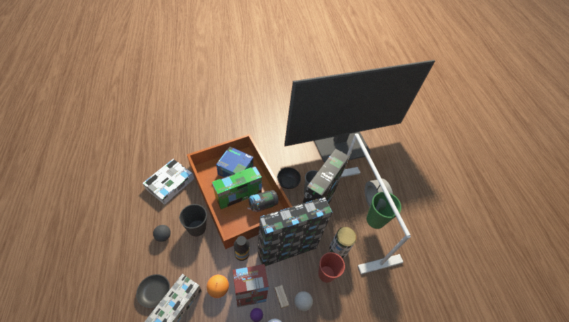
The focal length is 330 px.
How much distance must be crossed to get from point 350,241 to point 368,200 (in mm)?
171

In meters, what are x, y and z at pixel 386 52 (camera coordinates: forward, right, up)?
(1.862, 0.574, 0.612)

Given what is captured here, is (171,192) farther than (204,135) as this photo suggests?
No

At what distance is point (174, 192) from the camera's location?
120.9 cm

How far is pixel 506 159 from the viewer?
1.470 meters

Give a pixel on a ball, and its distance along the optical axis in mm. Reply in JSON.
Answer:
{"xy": [303, 301], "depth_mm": 993}

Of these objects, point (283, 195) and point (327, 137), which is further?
point (327, 137)

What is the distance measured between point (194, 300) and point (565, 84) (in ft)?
7.155

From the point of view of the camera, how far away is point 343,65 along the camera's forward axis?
5.782 ft

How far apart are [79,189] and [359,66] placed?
1425 mm

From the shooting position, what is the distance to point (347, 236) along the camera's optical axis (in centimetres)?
105.7

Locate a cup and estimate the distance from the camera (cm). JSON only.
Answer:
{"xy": [194, 219], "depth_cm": 116.3}

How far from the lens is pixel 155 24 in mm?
1832

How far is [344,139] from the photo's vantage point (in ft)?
4.646

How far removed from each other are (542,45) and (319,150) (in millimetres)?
1729

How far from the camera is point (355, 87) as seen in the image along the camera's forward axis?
3.782 feet

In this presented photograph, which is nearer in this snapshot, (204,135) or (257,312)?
(257,312)

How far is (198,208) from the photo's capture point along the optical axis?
3.669 feet

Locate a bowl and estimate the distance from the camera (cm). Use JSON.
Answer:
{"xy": [152, 290], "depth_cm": 102.3}

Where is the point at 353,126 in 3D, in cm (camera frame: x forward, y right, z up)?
(134.1, 28.0, 14.1)

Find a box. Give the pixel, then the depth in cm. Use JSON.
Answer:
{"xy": [250, 285], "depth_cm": 89.6}
